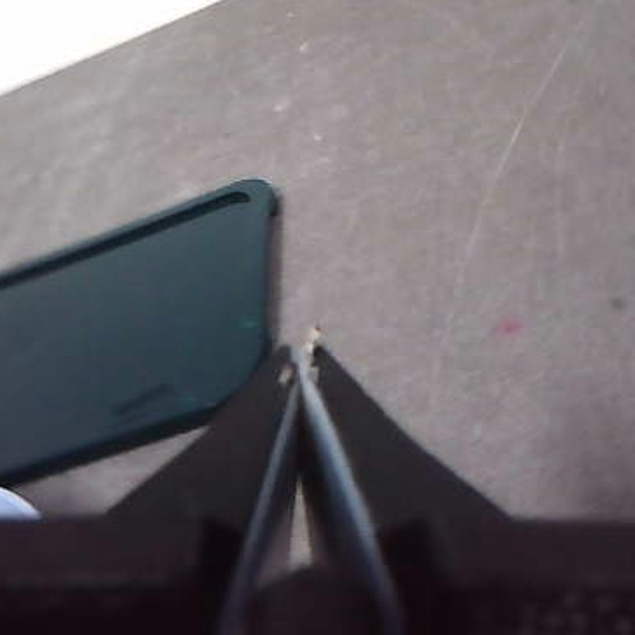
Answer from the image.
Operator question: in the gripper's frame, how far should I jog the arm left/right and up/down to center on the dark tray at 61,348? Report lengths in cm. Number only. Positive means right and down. -11.6, 12.6
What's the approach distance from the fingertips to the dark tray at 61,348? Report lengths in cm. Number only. 22.8
